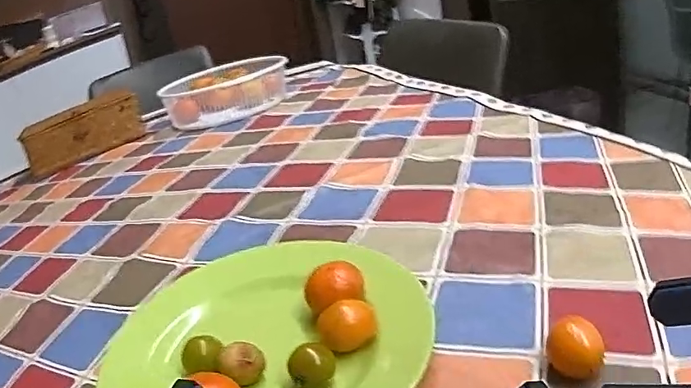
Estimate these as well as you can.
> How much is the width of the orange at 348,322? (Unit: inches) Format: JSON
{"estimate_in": 1.4}
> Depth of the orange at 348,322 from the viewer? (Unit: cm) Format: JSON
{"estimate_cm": 29.2}
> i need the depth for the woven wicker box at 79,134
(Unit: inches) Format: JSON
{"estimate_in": 33.5}
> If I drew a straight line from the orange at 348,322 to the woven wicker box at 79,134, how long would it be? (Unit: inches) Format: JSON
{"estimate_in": 32.3}
